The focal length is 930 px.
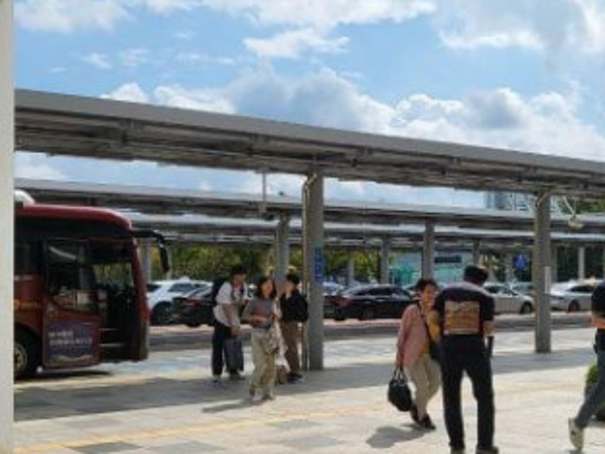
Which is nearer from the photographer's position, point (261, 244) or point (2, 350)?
point (2, 350)

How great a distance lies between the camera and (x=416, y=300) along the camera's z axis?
33.1 ft

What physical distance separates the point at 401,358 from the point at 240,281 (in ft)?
17.2

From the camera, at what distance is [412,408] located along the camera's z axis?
971cm

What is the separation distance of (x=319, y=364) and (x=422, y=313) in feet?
22.3

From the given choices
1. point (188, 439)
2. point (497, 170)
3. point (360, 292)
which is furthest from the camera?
point (360, 292)

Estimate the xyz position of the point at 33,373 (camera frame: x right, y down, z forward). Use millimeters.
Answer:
(-4401, 2423, 15545)

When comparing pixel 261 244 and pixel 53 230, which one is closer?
pixel 53 230

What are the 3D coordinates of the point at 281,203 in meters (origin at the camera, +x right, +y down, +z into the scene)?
(-0.49, -0.53, 21.96)

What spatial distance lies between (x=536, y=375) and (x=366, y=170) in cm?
495

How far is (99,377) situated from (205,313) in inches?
606

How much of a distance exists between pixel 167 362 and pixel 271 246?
27573 mm

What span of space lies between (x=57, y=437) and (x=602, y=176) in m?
13.4

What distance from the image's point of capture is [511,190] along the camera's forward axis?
19.3m

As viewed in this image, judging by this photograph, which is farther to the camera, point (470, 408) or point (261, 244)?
point (261, 244)

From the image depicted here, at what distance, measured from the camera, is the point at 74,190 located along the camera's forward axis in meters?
21.0

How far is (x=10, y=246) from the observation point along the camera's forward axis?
25.1 ft

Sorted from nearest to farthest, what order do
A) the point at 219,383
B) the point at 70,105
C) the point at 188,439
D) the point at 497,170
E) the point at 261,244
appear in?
1. the point at 188,439
2. the point at 70,105
3. the point at 219,383
4. the point at 497,170
5. the point at 261,244

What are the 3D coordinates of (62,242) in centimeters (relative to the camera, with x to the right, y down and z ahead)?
(-399, 27, 1588)

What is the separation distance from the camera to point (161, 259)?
17.8 meters

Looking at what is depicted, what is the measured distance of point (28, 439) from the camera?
30.5ft

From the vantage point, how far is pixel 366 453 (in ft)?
27.1

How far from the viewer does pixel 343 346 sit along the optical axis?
72.3 ft
